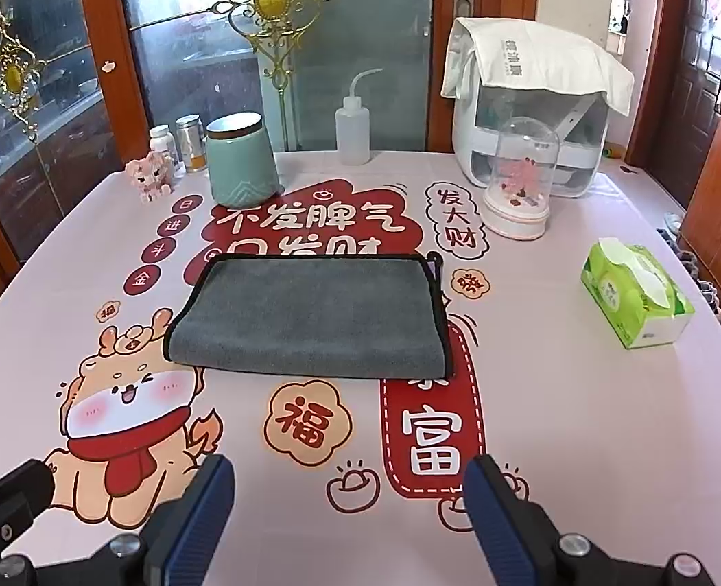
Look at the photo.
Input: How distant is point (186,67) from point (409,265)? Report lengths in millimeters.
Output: Approx. 637 mm.
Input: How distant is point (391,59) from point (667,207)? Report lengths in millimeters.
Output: Approx. 2635 mm.
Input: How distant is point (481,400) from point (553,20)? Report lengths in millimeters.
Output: Approx. 716 mm.
